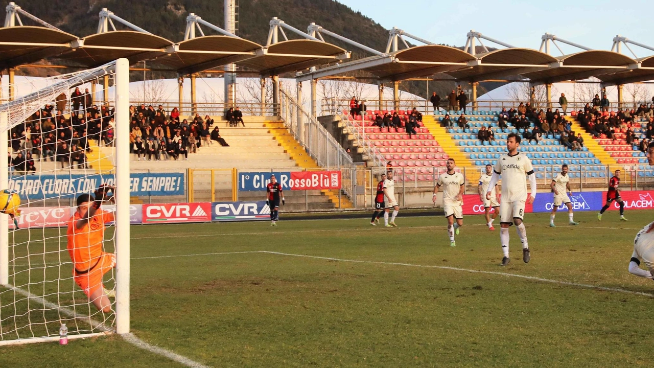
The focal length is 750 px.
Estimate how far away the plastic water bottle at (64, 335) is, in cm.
781.2
